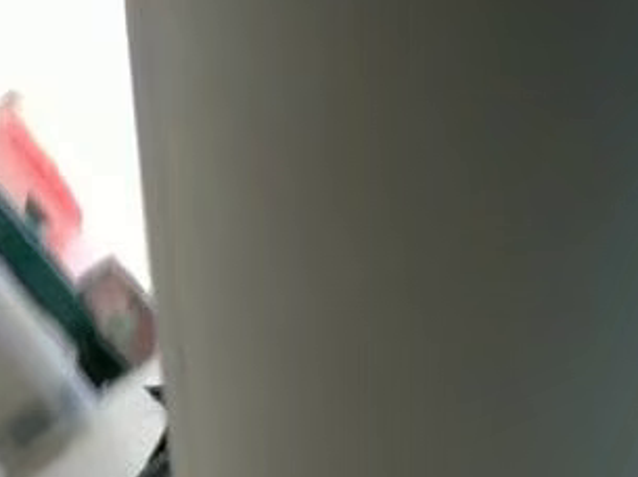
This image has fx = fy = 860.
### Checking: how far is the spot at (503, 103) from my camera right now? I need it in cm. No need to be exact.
4 cm

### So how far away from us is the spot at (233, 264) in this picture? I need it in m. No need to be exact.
0.05 m

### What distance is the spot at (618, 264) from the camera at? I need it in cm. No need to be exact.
4 cm

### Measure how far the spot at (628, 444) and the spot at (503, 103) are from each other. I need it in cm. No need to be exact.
2 cm

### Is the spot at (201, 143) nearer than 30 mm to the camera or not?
nope

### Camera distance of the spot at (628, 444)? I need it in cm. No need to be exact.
5 cm

